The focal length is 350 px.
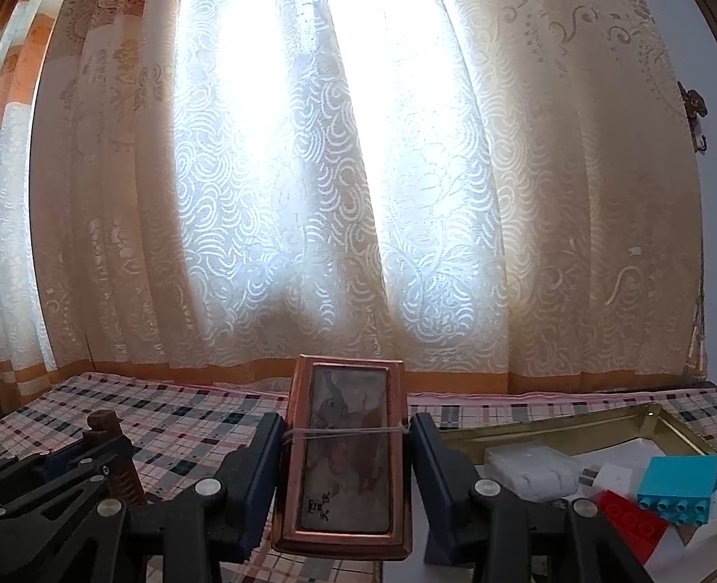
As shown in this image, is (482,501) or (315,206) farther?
(315,206)

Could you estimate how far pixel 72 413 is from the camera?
1.194 feet

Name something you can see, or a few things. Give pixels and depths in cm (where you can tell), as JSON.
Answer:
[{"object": "gold tin", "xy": [674, 433]}, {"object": "copper-framed rectangular box", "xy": [344, 462], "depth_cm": 9.9}, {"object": "blue brick", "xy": [679, 487]}, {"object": "red brick", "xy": [629, 526]}, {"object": "white charger", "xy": [614, 479], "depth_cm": 18.1}]

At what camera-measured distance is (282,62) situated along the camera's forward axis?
1.194ft

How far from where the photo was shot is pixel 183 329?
464 millimetres

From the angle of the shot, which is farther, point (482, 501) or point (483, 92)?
point (483, 92)

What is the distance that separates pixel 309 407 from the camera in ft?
0.37

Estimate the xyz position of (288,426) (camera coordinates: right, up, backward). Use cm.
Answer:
(-2.3, -4.5, -10.7)

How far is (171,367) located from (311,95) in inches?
17.63

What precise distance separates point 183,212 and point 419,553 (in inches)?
17.89

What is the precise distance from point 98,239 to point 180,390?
0.31m

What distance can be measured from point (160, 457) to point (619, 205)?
598 millimetres

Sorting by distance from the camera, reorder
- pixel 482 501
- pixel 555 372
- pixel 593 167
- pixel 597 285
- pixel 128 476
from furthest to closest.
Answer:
pixel 555 372
pixel 597 285
pixel 593 167
pixel 128 476
pixel 482 501

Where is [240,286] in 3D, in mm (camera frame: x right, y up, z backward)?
(-162, 9, -455)

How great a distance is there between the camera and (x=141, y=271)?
46.4 centimetres

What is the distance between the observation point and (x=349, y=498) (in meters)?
0.09

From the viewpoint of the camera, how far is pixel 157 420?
14.48 inches

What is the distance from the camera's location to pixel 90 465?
0.11 meters
